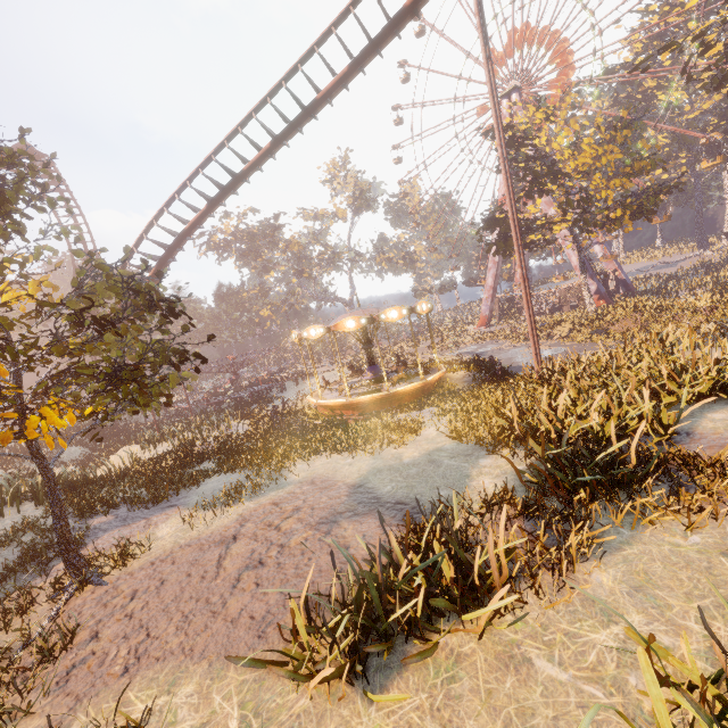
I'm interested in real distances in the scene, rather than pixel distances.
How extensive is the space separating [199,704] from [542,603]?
399 centimetres

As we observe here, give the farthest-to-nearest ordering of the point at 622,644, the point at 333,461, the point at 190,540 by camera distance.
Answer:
the point at 333,461 > the point at 190,540 > the point at 622,644

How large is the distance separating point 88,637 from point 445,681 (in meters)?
5.23

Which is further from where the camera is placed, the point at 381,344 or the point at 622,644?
the point at 381,344

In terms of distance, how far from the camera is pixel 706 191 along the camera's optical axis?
79.0 m

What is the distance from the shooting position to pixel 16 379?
19.9 feet

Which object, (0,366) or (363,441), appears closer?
(0,366)

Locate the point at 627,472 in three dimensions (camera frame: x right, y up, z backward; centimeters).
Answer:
(435, -179, -601)

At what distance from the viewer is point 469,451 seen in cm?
884

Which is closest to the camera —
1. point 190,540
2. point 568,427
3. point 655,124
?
point 190,540

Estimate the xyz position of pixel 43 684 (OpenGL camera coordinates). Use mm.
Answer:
(-3825, -3825, -4348)

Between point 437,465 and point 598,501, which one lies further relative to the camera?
point 437,465

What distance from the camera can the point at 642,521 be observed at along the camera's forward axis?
5.21 metres

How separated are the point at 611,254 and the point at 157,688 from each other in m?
49.7

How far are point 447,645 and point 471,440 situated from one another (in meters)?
5.60

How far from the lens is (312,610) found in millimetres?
4684

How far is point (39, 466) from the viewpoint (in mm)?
6348

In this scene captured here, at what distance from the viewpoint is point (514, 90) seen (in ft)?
139

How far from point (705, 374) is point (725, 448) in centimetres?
288

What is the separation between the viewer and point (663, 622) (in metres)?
3.73

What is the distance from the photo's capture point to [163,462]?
1644cm

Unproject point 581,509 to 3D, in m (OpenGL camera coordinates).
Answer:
(3.46, -2.30, -5.78)

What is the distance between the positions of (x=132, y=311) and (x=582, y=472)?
27.7 ft
